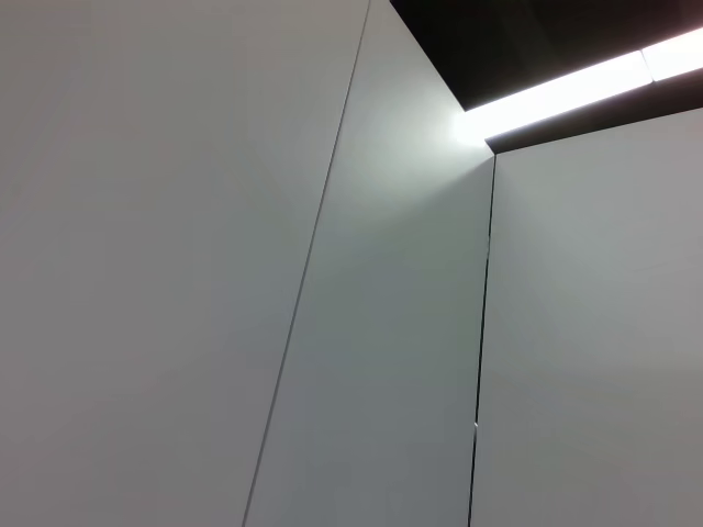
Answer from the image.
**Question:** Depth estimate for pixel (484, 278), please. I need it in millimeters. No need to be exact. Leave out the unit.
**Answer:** 1100

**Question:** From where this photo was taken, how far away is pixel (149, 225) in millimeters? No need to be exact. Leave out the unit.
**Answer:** 552

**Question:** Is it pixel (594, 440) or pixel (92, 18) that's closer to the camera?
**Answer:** pixel (92, 18)

